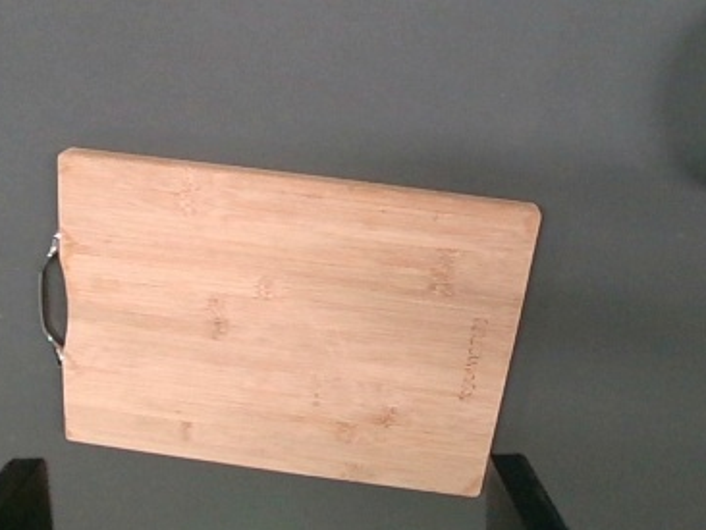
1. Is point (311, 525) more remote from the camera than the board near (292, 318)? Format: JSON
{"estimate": true}
